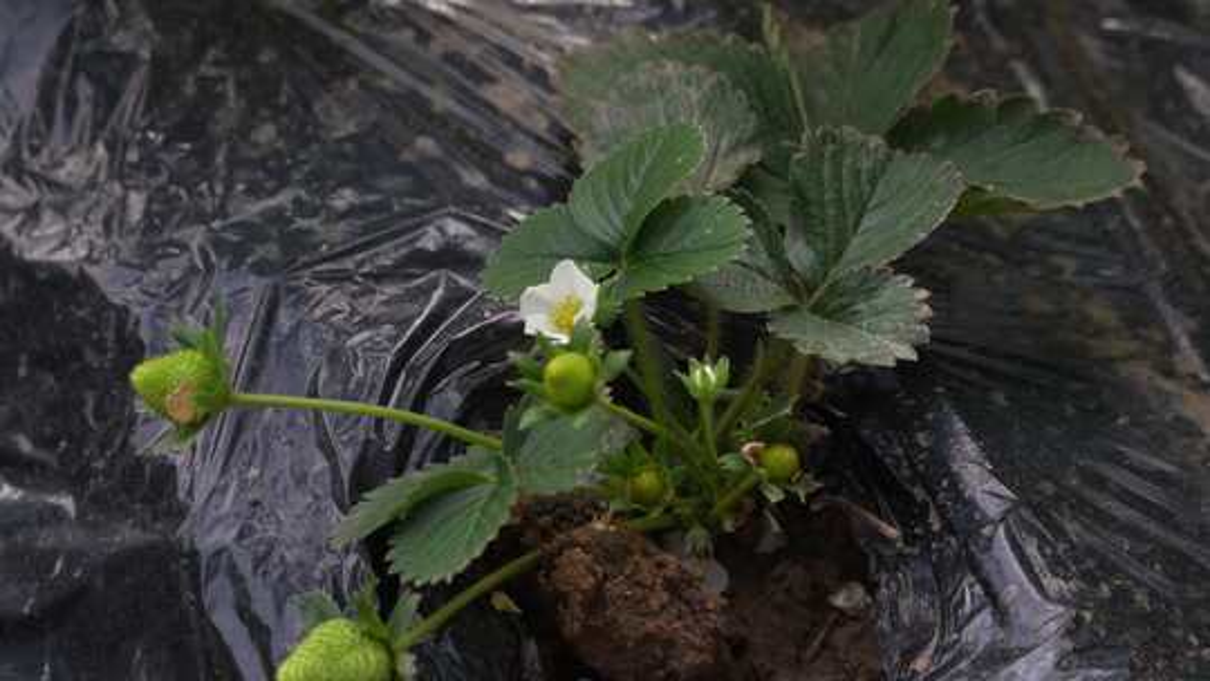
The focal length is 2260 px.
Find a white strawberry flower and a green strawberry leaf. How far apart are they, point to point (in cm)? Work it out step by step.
White strawberry flower: at (559, 303), depth ~ 64.1 cm
Green strawberry leaf: at (626, 225), depth ~ 66.6 cm
Offset across the image ~ 3.0 cm
Depth offset = 66.6 - 64.1 = 2.5 cm
Distance = sqrt(offset across the image**2 + depth offset**2) = sqrt(3.0**2 + 2.5**2) = 3.9 cm
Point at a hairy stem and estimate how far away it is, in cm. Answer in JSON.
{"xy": [364, 413], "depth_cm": 63.6}
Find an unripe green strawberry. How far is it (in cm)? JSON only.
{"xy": [182, 386], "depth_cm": 61.6}
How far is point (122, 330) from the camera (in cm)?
75.0
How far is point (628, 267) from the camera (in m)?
0.667
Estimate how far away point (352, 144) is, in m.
0.809
